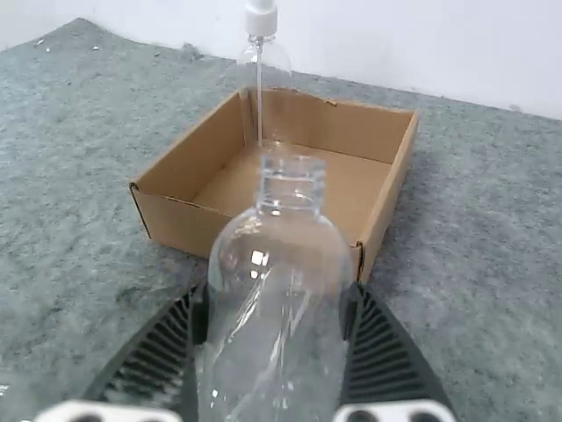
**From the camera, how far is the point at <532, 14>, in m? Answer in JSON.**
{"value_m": 0.351}

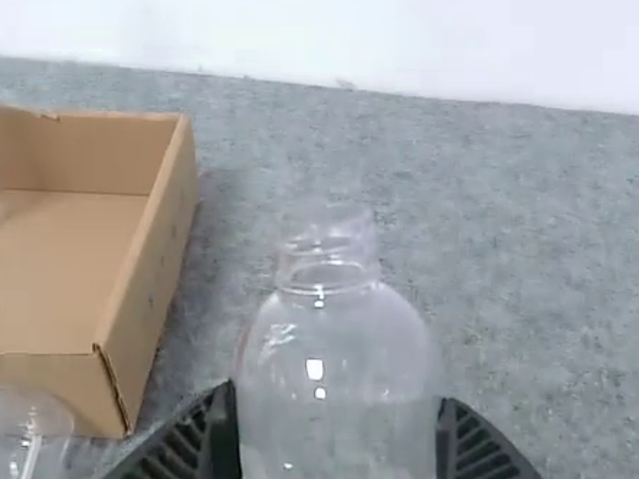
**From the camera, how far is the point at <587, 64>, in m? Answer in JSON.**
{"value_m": 0.439}

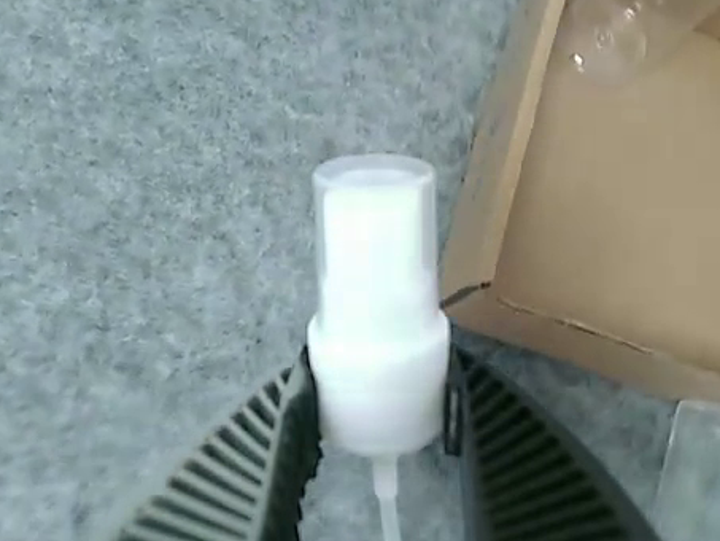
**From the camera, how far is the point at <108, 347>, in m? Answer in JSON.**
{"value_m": 0.231}

